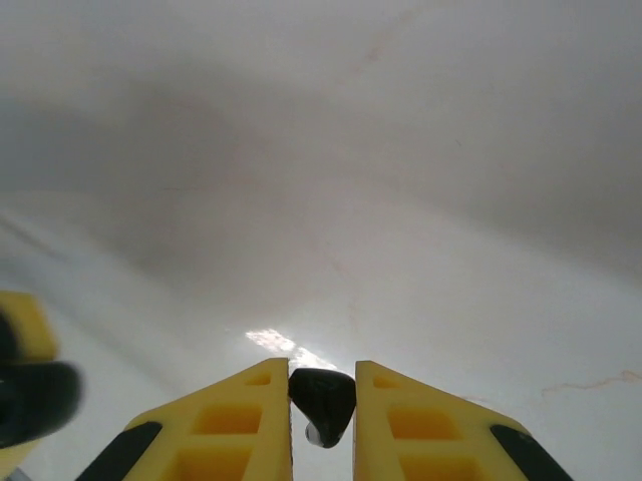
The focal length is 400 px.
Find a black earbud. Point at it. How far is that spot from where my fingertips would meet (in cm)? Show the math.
Where the fingertips would meet: at (324, 381), depth ≈ 9.4 cm
Black earbud: at (321, 403), depth ≈ 8.6 cm
Ahead = object depth - fingertip depth = 8.6 - 9.4 = -0.8 cm
Right of the fingertips ≈ -0.1 cm
Down from the fingertips ≈ 0.2 cm
Distance = sqrt(ahead^2 + right^2 + down^2) = sqrt((-0.8)^2 + (-0.1)^2 + 0.2^2) = 0.8 cm
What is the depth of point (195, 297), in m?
0.223
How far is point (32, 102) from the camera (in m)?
0.272
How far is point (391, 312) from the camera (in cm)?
17.9
